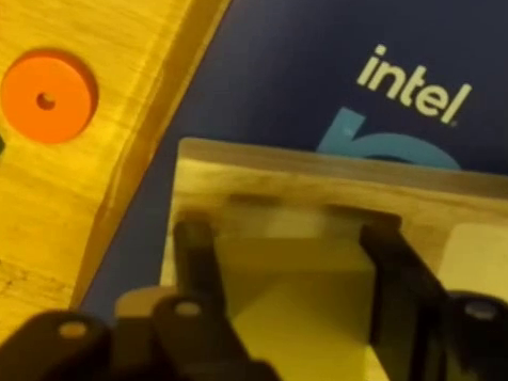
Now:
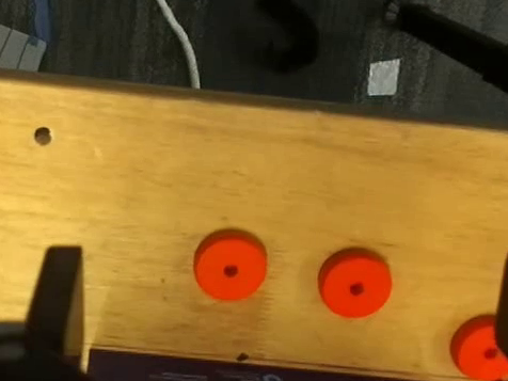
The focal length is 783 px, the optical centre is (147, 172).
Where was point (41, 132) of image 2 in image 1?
out of view
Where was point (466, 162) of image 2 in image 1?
out of view
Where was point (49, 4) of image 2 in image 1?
out of view
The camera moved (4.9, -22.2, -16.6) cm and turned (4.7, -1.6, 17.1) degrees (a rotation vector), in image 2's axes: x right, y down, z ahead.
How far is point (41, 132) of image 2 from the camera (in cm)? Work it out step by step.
In image 1: out of view, so can't triangulate
Depth ≈ 37.4 cm
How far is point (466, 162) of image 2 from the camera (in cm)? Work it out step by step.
In image 1: out of view, so can't triangulate
Depth ≈ 38.3 cm
